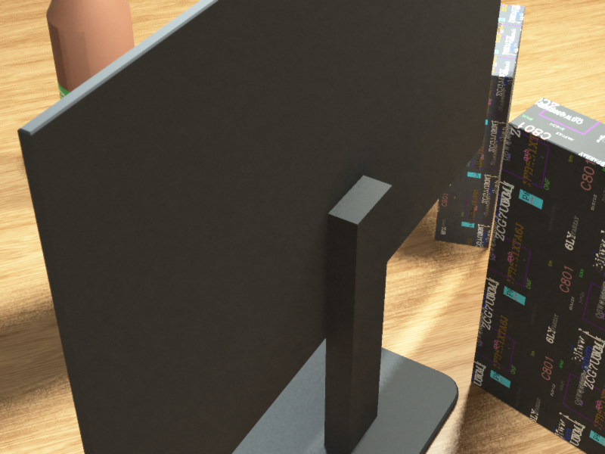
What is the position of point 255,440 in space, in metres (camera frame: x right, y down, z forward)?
(-0.042, 0.194, 0.975)

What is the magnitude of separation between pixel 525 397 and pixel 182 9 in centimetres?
88.2

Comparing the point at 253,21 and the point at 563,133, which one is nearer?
the point at 253,21

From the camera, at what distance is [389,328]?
109.8cm

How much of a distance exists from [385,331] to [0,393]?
38.4 centimetres

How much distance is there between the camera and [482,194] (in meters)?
1.149

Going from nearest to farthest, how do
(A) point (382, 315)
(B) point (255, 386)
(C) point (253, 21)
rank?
(C) point (253, 21), (B) point (255, 386), (A) point (382, 315)

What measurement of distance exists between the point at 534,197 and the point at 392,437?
0.263 metres

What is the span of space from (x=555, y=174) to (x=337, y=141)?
0.187m

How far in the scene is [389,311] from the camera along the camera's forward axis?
1.117m

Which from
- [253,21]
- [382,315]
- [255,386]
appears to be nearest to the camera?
[253,21]

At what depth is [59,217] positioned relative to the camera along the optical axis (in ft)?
1.683

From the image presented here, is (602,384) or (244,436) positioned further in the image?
(602,384)

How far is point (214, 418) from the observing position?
2.444 ft

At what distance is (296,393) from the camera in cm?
101.7

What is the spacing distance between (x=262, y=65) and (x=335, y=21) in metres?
0.089

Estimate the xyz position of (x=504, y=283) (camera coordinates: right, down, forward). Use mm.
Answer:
(177, 49, 940)

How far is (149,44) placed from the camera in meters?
0.534

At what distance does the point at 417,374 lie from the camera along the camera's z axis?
1036 millimetres

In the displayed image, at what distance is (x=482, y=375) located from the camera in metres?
1.024

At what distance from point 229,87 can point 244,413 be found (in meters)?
0.280

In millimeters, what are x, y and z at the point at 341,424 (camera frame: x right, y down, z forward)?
(34, 172, 937)

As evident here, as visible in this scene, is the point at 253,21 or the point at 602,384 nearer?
the point at 253,21
